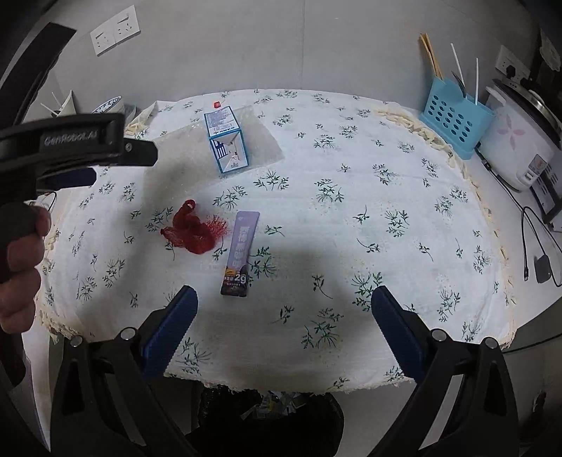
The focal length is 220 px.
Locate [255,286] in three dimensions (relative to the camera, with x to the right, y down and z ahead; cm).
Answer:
(-3.1, 5.8, 21.5)

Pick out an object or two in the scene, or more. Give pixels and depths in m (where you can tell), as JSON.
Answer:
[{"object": "black trash bin", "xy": [270, 418]}, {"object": "purple wrapper", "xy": [242, 253], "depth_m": 0.229}, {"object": "red net", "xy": [191, 229]}]

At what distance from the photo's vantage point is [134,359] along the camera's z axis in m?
0.050

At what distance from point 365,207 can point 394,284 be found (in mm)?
105

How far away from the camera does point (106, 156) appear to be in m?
0.078

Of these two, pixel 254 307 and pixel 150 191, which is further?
pixel 150 191

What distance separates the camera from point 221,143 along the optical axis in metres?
0.247

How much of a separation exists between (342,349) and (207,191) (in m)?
0.254

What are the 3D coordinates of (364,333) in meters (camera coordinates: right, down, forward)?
(0.077, 0.103, 0.187)

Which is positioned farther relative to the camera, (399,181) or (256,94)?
(256,94)

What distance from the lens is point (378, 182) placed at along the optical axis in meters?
0.289

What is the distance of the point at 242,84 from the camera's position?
1.412 ft

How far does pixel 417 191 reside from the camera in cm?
28.2

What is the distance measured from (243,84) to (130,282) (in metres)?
0.477

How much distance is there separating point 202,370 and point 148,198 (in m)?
0.250

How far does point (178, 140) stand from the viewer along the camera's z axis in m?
0.348

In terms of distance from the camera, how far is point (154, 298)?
20.3 cm
